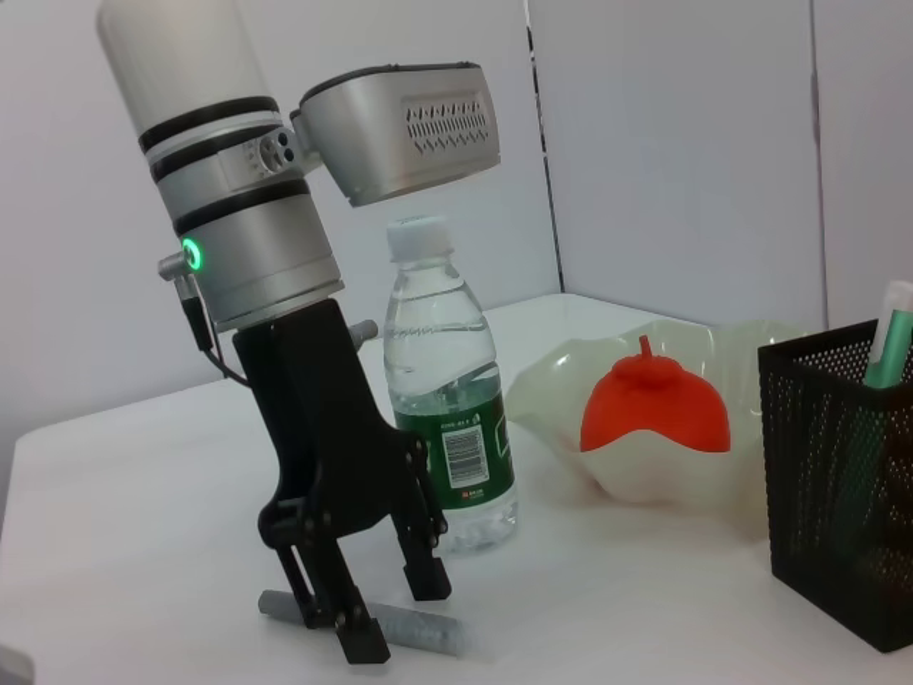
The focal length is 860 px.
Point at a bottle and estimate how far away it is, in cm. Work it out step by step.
Pixel: (438, 343)
Endpoints: (415, 219), (473, 549)
Apparent size = √((473 - 415)² + (549 - 219)²) = 335 px
Actual size ≈ 17.7 cm
Depth = focal length × actual size / apparent size = 860 × 17.7 / 335 = 45.4 cm
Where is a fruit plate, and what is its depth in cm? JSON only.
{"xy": [642, 470], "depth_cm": 44.6}
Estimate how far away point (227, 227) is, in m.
0.33
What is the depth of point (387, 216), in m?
0.94
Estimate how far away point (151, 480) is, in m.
0.64
